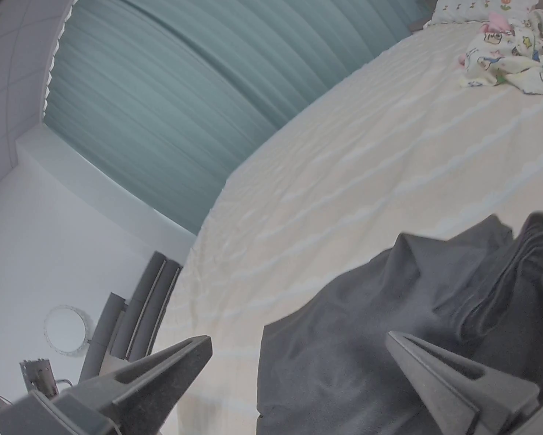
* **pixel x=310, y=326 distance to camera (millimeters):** 162
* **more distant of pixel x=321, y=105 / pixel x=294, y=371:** pixel x=321, y=105
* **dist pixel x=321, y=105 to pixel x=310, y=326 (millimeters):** 957
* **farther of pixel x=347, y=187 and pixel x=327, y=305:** pixel x=347, y=187
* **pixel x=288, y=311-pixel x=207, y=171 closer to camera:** pixel x=288, y=311
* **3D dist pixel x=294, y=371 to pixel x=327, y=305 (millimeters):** 73
